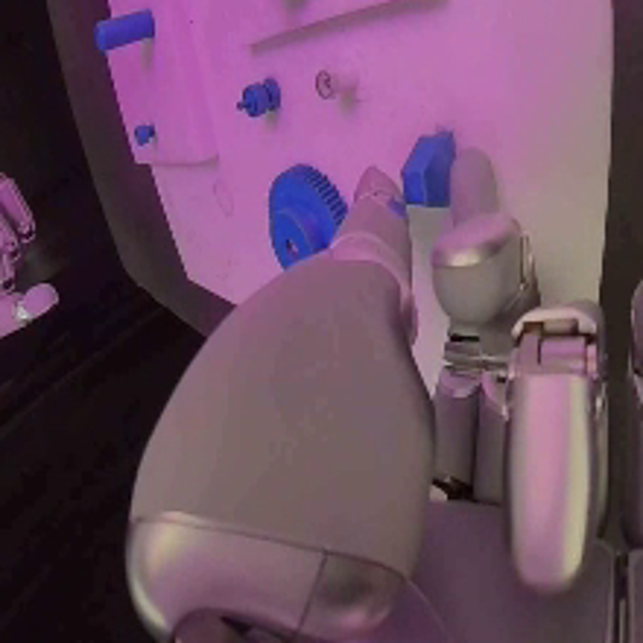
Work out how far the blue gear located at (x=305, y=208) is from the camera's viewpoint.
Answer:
200 mm
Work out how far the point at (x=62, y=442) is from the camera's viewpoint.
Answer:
769 mm
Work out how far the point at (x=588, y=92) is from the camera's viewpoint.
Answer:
94 mm
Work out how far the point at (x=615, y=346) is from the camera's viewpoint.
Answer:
124 mm
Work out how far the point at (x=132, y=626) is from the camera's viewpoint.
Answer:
510 mm
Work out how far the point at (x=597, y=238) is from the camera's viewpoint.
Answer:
113 mm
